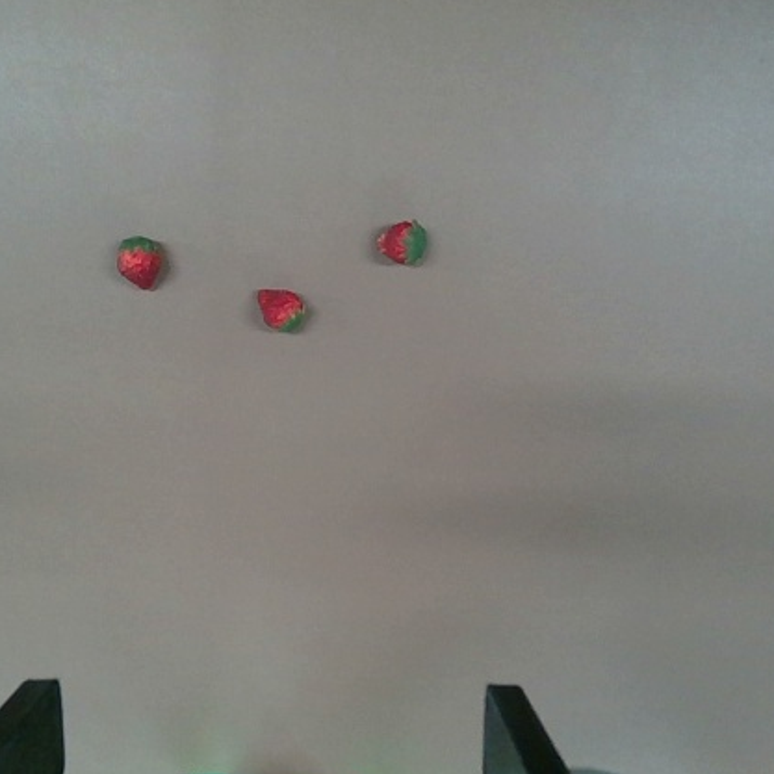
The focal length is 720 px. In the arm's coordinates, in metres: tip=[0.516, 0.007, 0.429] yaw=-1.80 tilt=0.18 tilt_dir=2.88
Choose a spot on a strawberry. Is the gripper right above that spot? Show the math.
Strawberry: at (140, 255)
Where the gripper would land: (310, 358)
Gap right in the image ≈ -0.122 m
Gap up in the image ≈ 0.084 m
Image right, in the arm's axes = (cos(yaw), sin(yaw)) = (cos(-1.80), sin(-1.80)) = (-0.227, -0.974)
Image up, in the arm's axes = (-sin(yaw), cos(yaw)) = (0.974, -0.227)
Move = gap right × image right + gap up × image up = -0.122 × (-0.227, -0.974) + 0.084 × (0.974, -0.227) = (0.110, 0.100) m
Goal = tip + move = (0.516, 0.007) + (0.110, 0.100) = (0.626, 0.107) m
Length of the move = √(0.110² + 0.100²) = 0.149 m
Lined up (within 0.02 m)? 0.149 ≥ 0.02, so no
